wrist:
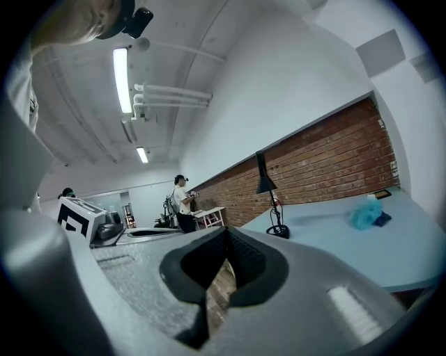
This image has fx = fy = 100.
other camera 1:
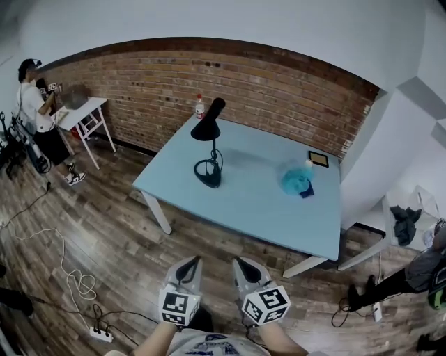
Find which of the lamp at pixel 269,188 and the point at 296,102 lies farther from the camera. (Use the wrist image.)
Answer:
the point at 296,102
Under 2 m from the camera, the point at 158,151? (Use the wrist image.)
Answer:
no
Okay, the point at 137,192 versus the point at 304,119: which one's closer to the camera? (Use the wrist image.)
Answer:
the point at 304,119
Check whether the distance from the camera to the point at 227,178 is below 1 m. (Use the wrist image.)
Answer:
no
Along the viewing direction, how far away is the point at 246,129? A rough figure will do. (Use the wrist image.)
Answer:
about 1.2 m
